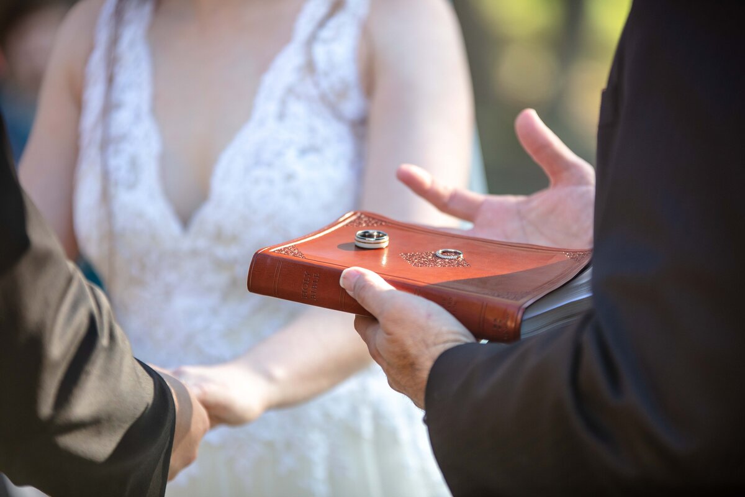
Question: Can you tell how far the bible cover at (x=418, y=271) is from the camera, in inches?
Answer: Around 27.5 in

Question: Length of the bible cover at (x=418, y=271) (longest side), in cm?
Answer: Around 21.0 cm

